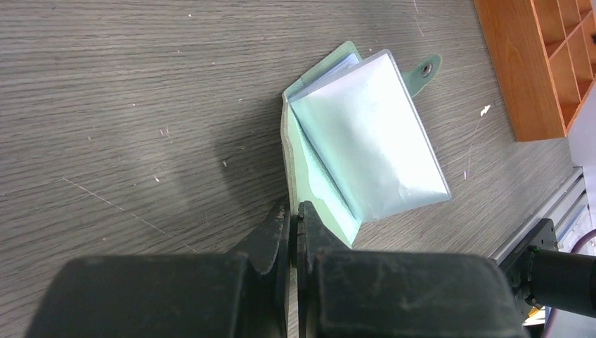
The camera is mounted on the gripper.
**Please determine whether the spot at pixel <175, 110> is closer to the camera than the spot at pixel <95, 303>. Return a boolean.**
False

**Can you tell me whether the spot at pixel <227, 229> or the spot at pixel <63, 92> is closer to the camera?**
The spot at pixel <63, 92>.

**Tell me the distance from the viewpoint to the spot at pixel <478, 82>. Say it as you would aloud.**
Thirteen inches.

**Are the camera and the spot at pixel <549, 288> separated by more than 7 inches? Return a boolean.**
True

